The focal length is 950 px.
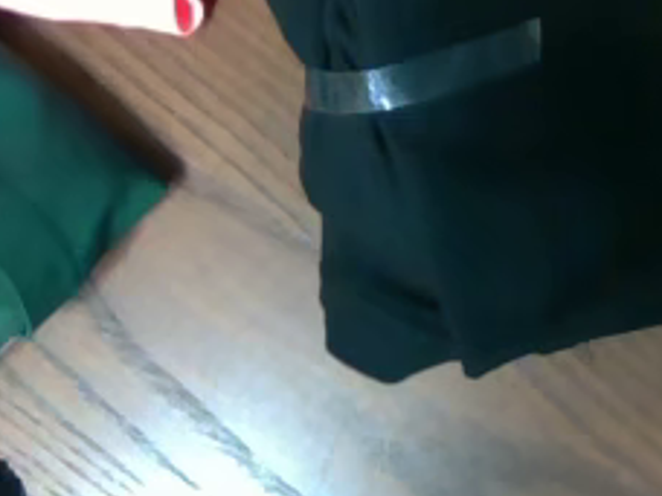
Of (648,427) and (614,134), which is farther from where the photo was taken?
(648,427)

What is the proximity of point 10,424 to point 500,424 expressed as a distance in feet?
0.525

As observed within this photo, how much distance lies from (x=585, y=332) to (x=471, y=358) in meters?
0.034

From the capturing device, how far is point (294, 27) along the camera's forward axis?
0.284 m

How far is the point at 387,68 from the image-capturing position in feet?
0.872

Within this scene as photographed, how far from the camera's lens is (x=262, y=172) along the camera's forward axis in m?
0.319

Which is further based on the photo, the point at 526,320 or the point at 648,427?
the point at 648,427

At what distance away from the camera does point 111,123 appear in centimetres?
32.4

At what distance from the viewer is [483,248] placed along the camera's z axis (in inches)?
10.32

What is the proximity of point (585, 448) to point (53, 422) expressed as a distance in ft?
0.570

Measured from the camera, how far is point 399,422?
31.5cm

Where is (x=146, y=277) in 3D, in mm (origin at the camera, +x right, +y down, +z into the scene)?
(-59, 9, 323)

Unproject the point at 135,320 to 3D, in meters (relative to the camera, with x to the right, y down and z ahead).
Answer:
(-0.063, 0.023, 0.324)

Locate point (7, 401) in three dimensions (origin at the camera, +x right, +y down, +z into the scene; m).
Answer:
(-0.104, 0.049, 0.328)

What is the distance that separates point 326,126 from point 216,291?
74mm

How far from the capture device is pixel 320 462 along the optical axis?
1.042 feet

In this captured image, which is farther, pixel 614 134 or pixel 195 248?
pixel 195 248

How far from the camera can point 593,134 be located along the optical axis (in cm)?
26.7

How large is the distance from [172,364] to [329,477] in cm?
6.3

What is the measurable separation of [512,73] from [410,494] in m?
0.142

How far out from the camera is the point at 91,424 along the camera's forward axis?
1.068 ft
